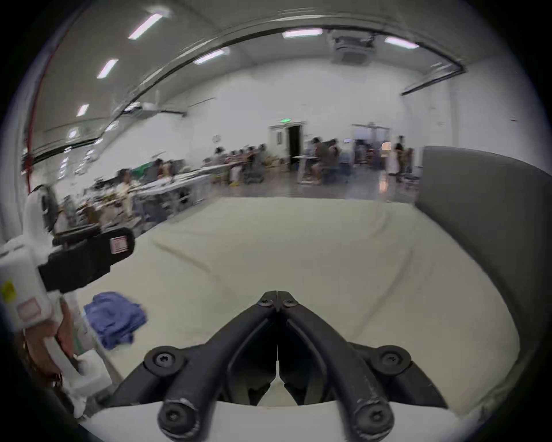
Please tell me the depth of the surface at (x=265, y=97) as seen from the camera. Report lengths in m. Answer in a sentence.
The distance between the lens and the surface at (x=265, y=97) is 5.76 metres.

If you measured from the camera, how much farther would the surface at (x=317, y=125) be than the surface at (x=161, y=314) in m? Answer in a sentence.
The additional distance from the camera to the surface at (x=317, y=125), beyond the surface at (x=161, y=314), is 5.49 metres.

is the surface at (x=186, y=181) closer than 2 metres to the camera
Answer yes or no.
Yes

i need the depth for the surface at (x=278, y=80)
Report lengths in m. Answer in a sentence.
Looking through the camera, the surface at (x=278, y=80) is about 5.31 metres away.

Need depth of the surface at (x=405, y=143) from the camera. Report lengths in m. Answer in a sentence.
In camera coordinates, the surface at (x=405, y=143) has a depth of 5.08 metres.

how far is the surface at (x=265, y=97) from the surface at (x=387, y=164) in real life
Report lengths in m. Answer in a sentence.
Between the surface at (x=387, y=164) and the surface at (x=265, y=97), the distance is 6.02 metres.

